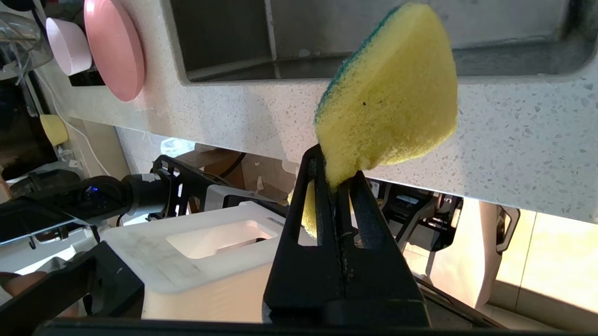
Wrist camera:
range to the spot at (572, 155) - 8.3 inches
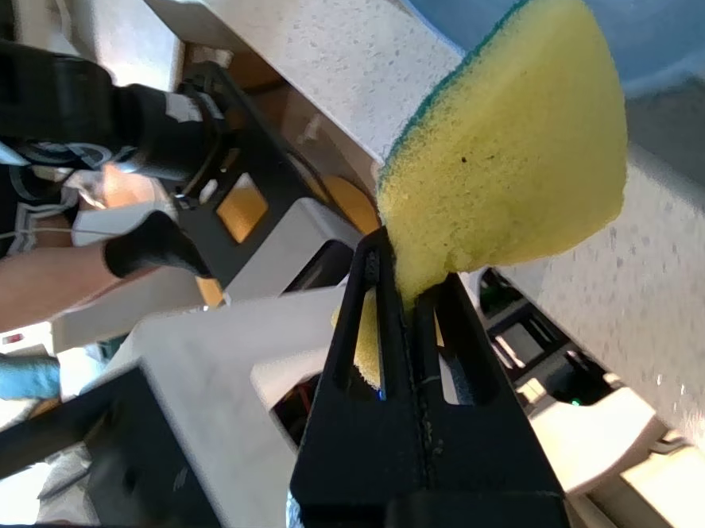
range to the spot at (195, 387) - 9.5 inches
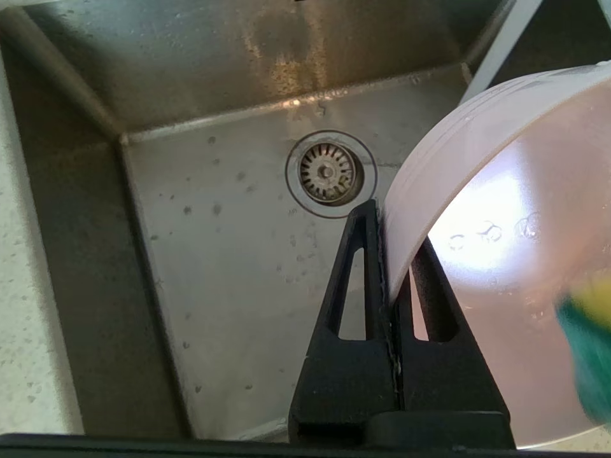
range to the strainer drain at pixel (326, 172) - 21.1 inches
